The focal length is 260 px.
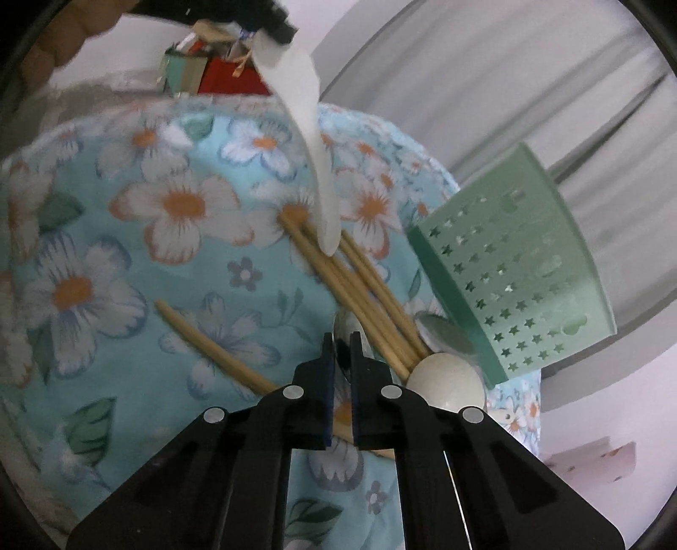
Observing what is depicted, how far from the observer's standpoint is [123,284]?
0.077 m

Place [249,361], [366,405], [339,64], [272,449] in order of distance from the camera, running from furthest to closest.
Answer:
[339,64]
[249,361]
[366,405]
[272,449]

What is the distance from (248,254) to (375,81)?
4.173 feet

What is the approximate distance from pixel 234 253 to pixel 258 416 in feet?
0.263

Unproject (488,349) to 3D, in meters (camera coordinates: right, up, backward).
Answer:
(0.131, -0.065, -0.210)

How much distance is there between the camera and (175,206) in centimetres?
10.7

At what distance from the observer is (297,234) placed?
138 millimetres

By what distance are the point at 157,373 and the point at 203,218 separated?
0.078 metres

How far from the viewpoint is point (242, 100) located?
6.67 inches

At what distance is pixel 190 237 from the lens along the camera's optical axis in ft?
0.349

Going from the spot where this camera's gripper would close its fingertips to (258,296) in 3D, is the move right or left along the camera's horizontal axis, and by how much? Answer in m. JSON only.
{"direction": "left", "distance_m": 0.042}

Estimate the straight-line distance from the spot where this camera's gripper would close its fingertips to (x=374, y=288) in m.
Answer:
0.048

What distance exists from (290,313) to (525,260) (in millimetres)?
177

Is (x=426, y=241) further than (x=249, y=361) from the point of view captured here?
Yes

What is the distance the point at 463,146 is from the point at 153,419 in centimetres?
120.5

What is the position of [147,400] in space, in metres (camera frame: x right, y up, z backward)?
(-0.072, -0.043, -0.065)

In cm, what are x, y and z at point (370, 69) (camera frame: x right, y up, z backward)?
(11.4, 101.3, -94.9)

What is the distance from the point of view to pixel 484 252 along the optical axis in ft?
0.620

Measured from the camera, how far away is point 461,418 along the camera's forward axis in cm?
6.3

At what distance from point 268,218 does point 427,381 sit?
0.130 metres

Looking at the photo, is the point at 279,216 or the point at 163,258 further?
the point at 279,216

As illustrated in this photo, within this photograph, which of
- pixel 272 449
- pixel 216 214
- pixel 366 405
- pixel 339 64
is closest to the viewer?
pixel 272 449

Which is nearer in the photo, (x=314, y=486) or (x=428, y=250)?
(x=314, y=486)

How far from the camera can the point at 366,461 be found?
104 mm

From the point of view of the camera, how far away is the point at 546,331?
172mm

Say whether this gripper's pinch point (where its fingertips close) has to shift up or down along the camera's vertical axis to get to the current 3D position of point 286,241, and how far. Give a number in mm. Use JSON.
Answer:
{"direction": "up", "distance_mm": 57}

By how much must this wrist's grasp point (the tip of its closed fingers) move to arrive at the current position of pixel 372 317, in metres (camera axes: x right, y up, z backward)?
(0.013, 0.015, -0.017)
